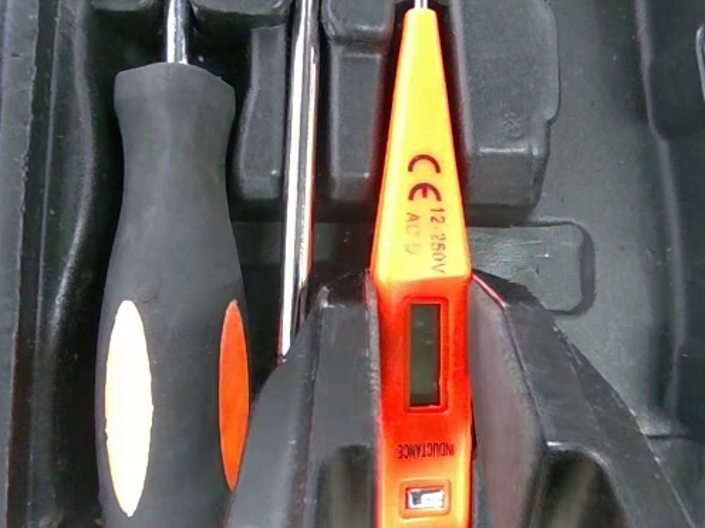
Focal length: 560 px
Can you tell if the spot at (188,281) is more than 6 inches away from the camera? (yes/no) no
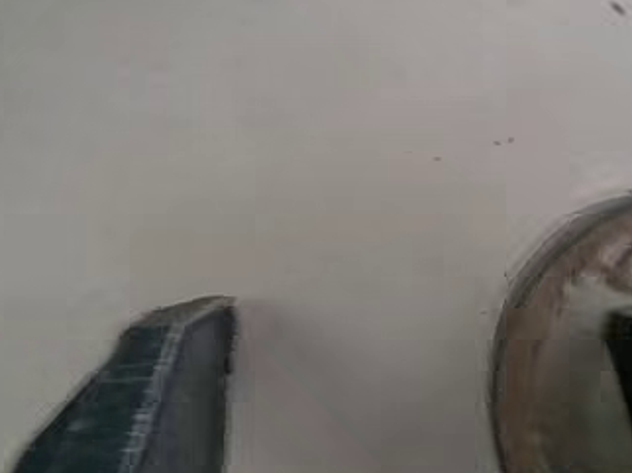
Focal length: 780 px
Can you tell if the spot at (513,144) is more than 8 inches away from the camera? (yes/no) no
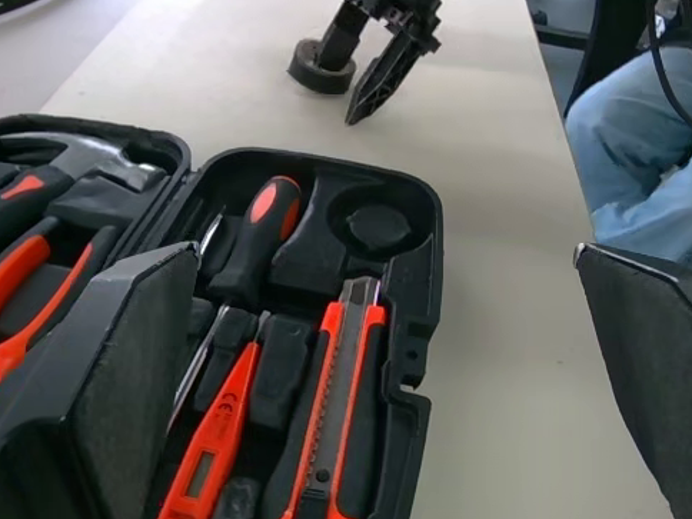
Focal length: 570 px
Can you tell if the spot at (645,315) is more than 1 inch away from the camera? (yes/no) yes
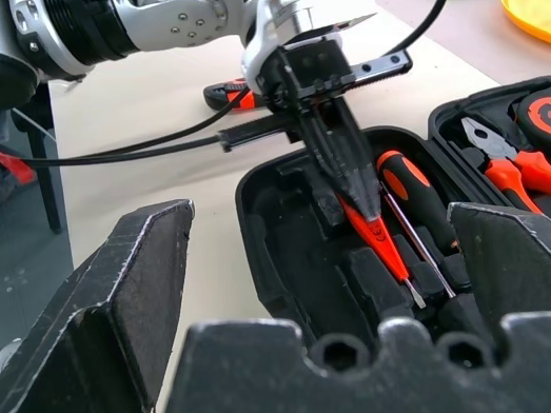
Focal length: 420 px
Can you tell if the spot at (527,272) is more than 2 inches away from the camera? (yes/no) yes
